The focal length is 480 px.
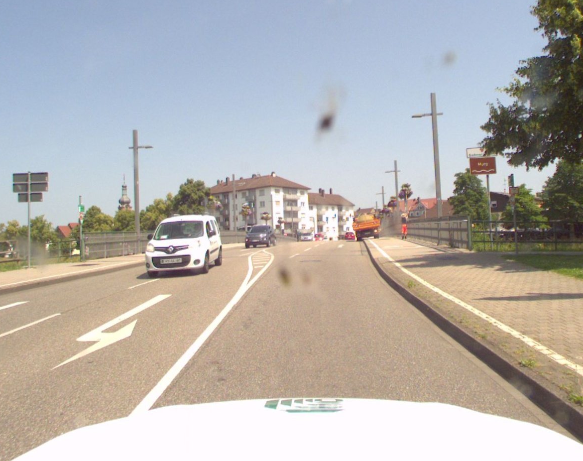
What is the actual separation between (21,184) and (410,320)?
16852 millimetres

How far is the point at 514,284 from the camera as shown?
869cm

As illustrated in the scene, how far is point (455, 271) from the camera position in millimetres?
11049

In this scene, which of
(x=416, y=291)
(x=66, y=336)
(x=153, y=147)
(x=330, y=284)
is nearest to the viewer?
(x=66, y=336)

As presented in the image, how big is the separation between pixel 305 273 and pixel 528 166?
6.76 m

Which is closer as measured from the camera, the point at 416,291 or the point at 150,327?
the point at 150,327

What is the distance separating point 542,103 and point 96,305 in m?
11.3

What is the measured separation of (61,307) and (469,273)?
8299 mm

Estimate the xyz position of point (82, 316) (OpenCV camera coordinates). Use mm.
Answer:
(-3447, 1401, 8059)

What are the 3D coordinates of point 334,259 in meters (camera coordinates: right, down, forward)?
(1.62, 1.04, 18.02)

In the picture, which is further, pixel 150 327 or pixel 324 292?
pixel 324 292

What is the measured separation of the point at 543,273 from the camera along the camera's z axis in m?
9.71

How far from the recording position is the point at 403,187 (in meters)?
36.1

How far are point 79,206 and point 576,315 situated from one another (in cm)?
2117

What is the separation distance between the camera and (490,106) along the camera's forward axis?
13407mm

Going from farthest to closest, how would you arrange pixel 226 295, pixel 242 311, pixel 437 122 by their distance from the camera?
pixel 437 122, pixel 226 295, pixel 242 311

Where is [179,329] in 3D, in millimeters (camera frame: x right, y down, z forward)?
(-1542, 1342, 6716)

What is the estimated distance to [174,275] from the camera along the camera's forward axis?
45.9 ft

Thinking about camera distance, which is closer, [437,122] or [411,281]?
[411,281]

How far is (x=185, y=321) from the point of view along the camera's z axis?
7.19m

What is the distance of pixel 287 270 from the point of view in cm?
1414

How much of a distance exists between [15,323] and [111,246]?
17294 mm

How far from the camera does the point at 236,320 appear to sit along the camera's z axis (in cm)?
733
